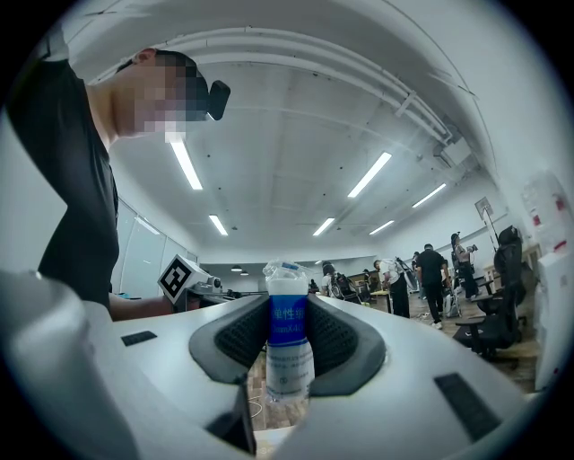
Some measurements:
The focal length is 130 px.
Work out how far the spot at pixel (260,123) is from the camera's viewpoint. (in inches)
82.5 inches from the camera.
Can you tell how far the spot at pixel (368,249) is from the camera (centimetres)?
Its depth is about 631.2 centimetres.
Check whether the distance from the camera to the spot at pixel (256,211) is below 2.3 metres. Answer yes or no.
No
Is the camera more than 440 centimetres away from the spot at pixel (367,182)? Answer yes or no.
No
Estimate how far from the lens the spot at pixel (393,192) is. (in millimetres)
3666 millimetres or so.
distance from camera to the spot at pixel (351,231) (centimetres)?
Around 610.5 centimetres.
